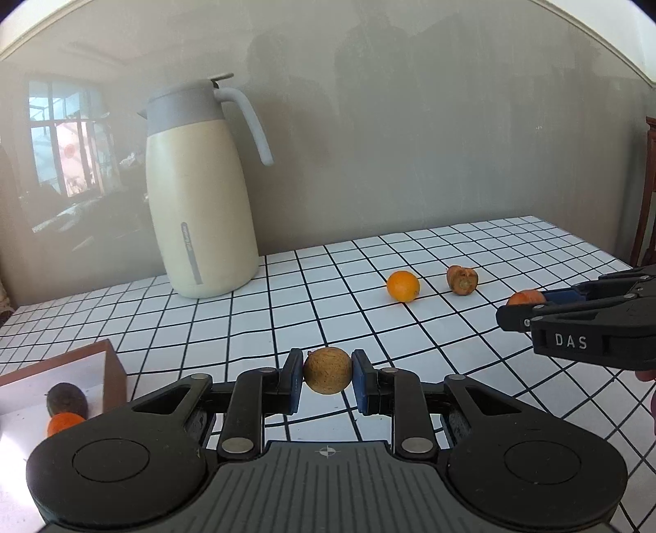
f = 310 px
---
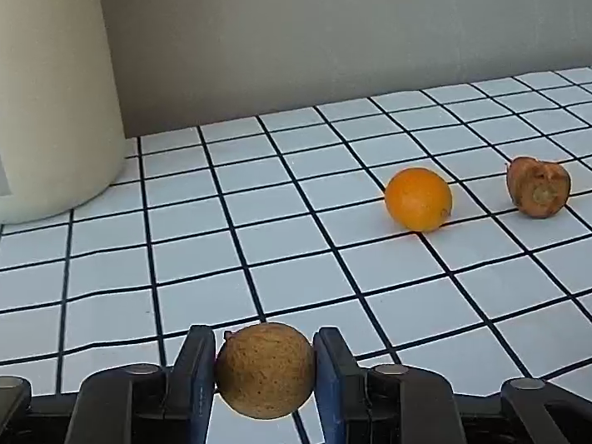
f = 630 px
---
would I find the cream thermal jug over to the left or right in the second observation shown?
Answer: left
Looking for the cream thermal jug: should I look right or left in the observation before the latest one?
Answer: left
